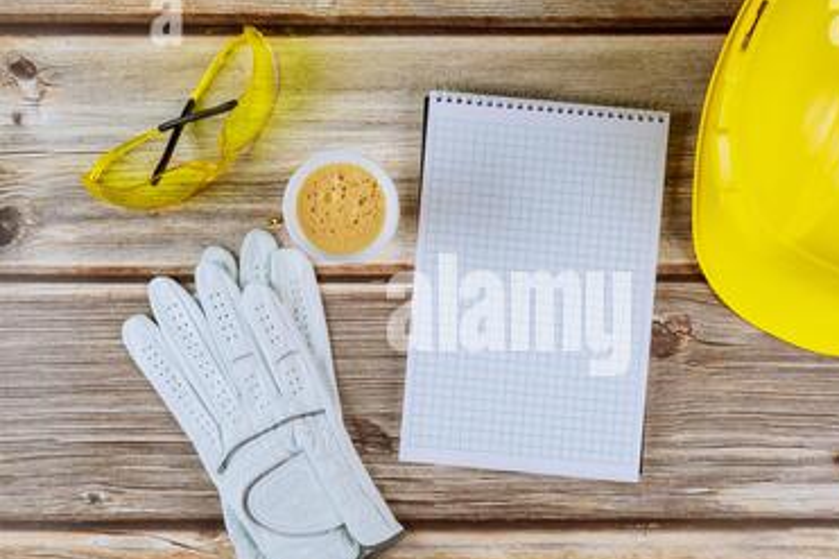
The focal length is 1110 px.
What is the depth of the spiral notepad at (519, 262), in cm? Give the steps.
Edges: (546, 99), (514, 472)
Real size ≈ 30.3 cm
Size in the image = √((546 − 514)² + (472 − 99)²) = 374 px
Depth = focal length × real size / size in the image = 1110 × 30.3 / 374 = 89.9 cm
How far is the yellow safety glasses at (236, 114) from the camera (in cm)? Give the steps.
Edges: (97, 198), (270, 43)
Real size ≈ 18.8 cm
Size in the image = √((270 − 97)² + (198 − 43)²) = 232 px
Depth = focal length × real size / size in the image = 1110 × 18.8 / 232 = 89.9 cm
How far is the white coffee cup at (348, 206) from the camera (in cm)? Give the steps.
Edges: (281, 206), (400, 206)
Real size ≈ 9.5 cm
Size in the image = 400 − 281 = 119 px
Depth = focal length × real size / size in the image = 1110 × 9.5 / 119 = 88.6 cm
